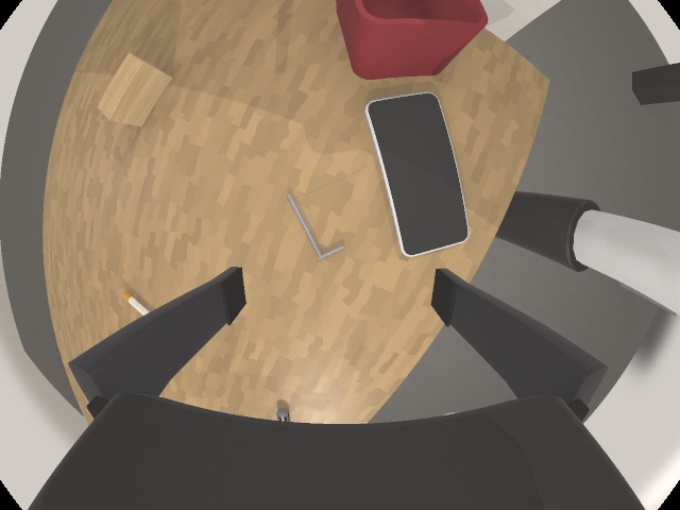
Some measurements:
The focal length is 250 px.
Question: Please report the distance between the lens and the point at x=115, y=88.
Answer: 0.133 m

Question: how far away is the phone @ x=419, y=171 from the camera in this shot
Answer: 0.200 m

Question: Any idea how far the phone @ x=419, y=171 is from the block @ x=133, y=91?
Answer: 0.279 m

Question: What's the camera depth reading for the hex key @ x=309, y=233?
Answer: 0.219 m

Question: I want to know how far the block @ x=133, y=91 is from the camera.
Answer: 0.145 m

Question: Which one's further back, the point at x=403, y=271 or the bin @ x=407, y=37?
Answer: the point at x=403, y=271

Question: Can you tell if the point at x=129, y=315 is closer to the camera than the point at x=500, y=97?
Answer: no

